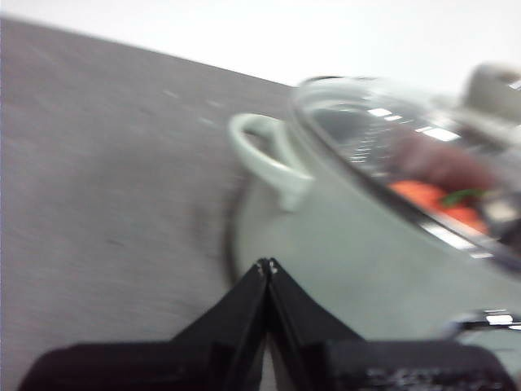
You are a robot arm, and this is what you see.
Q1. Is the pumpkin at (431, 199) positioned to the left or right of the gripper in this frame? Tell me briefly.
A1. The pumpkin at (431, 199)? right.

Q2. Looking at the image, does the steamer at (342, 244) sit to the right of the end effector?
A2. Yes

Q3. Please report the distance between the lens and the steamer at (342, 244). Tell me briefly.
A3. Depth: 7.4 inches.

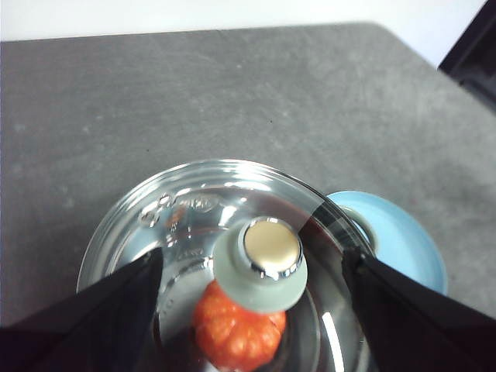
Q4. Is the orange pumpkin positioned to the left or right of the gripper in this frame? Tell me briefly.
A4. The orange pumpkin? left.

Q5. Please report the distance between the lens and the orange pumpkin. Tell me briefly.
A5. Depth: 10.3 inches.

